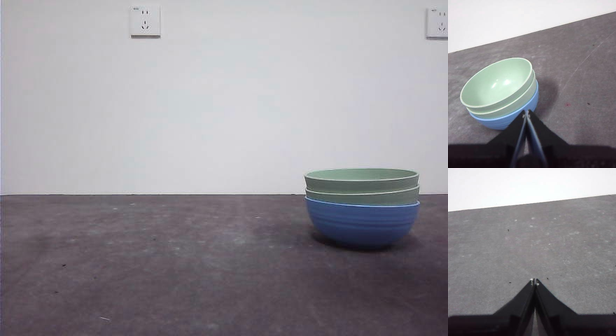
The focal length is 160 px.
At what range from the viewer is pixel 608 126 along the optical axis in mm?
243

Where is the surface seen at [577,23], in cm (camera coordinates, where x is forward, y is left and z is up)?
(66.5, -19.0, 25.0)

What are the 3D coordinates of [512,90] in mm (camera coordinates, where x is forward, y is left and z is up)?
(338, 42, -13)

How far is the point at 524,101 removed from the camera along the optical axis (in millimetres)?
250

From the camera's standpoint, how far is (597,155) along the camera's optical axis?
5.5 cm

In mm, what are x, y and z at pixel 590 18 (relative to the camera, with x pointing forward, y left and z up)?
(679, -249, 279)

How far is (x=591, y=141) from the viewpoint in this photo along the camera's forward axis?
0.231 metres

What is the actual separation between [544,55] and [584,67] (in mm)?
153

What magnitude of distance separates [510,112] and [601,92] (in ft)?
0.584

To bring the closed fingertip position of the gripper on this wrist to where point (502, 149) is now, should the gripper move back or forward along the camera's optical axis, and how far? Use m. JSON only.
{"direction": "back", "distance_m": 0.078}

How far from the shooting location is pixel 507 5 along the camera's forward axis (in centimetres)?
68.0

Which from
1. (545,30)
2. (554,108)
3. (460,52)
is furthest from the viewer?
(460,52)

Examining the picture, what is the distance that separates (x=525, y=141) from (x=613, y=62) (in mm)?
331

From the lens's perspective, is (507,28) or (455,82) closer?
(455,82)

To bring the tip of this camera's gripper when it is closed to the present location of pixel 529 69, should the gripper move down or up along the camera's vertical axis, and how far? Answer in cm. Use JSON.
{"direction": "up", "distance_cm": 5.1}

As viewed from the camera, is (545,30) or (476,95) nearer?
(476,95)

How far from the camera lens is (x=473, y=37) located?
78.1 centimetres

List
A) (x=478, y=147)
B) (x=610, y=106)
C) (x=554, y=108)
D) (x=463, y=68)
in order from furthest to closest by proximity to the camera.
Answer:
1. (x=463, y=68)
2. (x=554, y=108)
3. (x=610, y=106)
4. (x=478, y=147)

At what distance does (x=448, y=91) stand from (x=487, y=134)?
26.4cm

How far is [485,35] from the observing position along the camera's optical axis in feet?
2.520

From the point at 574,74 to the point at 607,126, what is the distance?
16.0 cm

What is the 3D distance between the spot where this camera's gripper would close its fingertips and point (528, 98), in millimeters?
120

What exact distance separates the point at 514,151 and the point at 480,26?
774 millimetres

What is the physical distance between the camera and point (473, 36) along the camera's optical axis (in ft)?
2.546

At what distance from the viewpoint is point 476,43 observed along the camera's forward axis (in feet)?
2.616

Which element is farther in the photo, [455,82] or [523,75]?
[455,82]

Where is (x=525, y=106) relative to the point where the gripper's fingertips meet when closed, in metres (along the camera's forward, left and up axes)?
(0.118, 0.005, -0.011)
